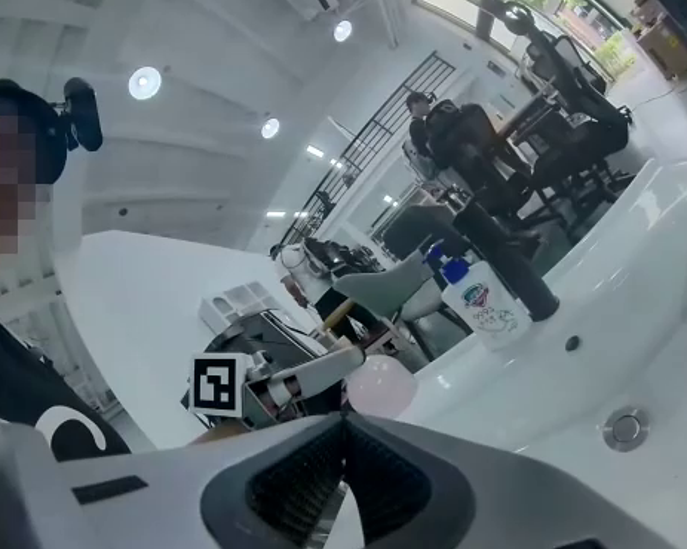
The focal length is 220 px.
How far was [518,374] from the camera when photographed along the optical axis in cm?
21.2

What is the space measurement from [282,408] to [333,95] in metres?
7.252

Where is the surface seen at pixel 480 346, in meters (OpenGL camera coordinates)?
(0.210, -0.106, -0.300)

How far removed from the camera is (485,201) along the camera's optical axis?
1.339 m

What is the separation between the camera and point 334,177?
20.112 feet

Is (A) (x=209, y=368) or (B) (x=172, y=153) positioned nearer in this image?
(A) (x=209, y=368)

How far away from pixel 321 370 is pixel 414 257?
684mm

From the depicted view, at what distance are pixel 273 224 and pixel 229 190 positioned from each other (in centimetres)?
169.4

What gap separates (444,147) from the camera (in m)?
1.289

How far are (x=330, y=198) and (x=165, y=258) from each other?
4595 millimetres

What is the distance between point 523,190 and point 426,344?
1.219 metres

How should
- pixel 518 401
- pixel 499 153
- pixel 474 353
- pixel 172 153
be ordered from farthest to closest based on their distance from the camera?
1. pixel 172 153
2. pixel 499 153
3. pixel 474 353
4. pixel 518 401

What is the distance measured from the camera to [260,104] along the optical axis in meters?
4.565

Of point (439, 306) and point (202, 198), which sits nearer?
point (439, 306)

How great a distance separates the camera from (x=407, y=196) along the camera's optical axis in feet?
18.651

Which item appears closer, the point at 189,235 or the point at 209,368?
the point at 209,368

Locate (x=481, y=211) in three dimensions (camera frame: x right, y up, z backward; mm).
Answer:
(164, 79, -243)

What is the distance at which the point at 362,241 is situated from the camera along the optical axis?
5.927 m

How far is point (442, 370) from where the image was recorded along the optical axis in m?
0.334

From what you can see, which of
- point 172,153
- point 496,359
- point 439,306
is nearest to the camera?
point 496,359

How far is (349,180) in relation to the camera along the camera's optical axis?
237.30 inches

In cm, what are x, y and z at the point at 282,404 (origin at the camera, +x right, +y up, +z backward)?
(-6.4, -13.4, -20.6)

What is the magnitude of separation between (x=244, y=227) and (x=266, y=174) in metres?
1.645
